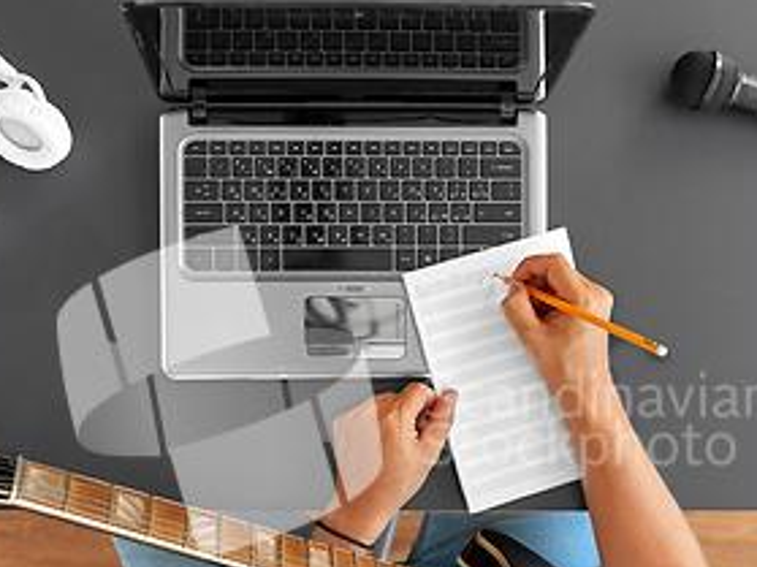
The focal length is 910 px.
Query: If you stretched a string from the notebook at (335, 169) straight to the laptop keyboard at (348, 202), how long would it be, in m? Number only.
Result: 0.029
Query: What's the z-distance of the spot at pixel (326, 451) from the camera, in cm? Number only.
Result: 78.5
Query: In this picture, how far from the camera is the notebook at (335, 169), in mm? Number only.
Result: 772
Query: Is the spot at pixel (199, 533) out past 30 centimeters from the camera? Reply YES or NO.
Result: YES
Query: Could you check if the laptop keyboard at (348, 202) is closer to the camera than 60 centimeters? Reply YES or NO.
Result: NO
